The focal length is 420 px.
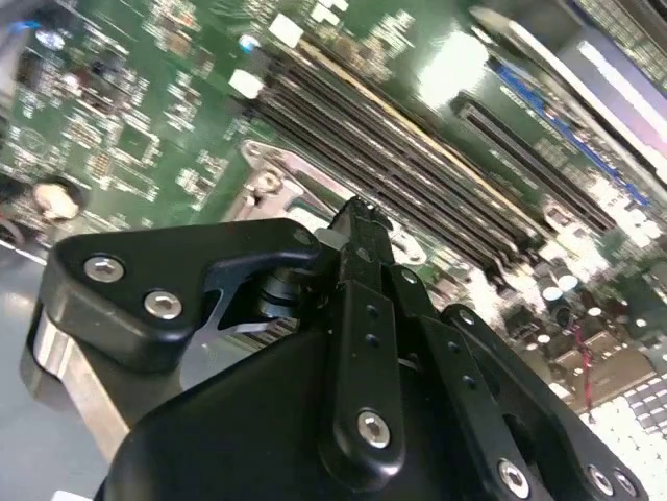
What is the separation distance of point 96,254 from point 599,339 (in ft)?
0.765

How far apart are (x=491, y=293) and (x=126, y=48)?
20.4cm

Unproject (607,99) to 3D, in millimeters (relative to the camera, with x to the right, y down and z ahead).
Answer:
(64, -35, 95)

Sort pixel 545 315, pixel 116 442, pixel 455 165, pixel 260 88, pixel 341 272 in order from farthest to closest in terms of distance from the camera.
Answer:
pixel 545 315 → pixel 455 165 → pixel 260 88 → pixel 341 272 → pixel 116 442

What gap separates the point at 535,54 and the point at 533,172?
83 mm

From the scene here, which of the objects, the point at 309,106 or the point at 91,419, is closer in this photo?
the point at 91,419

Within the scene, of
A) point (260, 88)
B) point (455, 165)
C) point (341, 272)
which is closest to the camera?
point (341, 272)

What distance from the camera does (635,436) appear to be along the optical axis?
0.623ft

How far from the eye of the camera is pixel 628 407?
0.198 m

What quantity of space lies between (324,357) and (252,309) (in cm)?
3.2

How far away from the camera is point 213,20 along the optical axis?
0.503 ft

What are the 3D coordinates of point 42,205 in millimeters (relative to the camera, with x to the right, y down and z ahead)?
(-142, -21, 201)

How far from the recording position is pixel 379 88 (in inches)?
6.42

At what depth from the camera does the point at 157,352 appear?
0.067m

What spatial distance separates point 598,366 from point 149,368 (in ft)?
0.762

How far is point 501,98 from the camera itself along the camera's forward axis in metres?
0.162

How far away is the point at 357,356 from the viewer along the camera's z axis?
2.99 inches

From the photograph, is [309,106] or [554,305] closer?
[309,106]

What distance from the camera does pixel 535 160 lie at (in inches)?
6.57

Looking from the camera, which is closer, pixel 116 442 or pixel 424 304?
pixel 116 442

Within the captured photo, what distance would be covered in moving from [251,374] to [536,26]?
0.096 meters

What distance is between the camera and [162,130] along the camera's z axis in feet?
0.591

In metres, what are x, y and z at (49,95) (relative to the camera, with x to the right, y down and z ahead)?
(-0.121, -0.065, 0.175)
